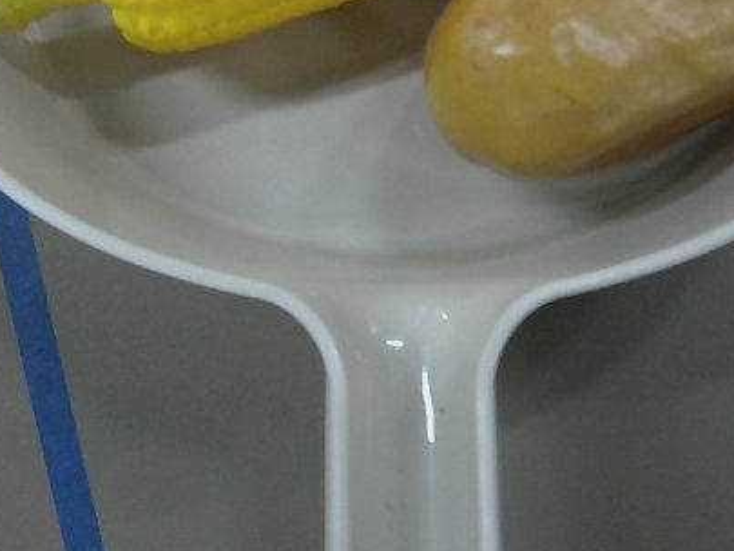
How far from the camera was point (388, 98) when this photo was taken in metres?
0.21

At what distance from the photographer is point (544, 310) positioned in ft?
0.70

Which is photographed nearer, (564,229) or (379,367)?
(379,367)

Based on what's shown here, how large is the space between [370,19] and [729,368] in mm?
125

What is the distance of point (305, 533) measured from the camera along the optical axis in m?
0.21

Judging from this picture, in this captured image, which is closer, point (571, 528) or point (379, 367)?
point (379, 367)

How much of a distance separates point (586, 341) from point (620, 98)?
0.07 m

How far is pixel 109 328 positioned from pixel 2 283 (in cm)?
3.1

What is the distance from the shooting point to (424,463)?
0.16m

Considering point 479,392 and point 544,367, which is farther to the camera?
point 544,367

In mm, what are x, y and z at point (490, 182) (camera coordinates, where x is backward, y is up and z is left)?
(-207, 23, -30)

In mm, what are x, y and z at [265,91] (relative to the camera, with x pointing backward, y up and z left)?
(-211, 46, 25)

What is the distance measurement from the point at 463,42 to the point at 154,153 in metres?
0.08

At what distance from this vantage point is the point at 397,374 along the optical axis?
0.527 feet

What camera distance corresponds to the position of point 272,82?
0.691 feet

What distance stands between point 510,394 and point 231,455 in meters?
0.07

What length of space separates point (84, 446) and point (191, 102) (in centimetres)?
9.3

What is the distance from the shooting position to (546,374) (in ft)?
0.70

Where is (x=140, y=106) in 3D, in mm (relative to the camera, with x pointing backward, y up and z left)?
(-212, 43, 57)

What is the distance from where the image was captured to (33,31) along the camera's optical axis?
209mm

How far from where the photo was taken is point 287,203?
0.699 feet
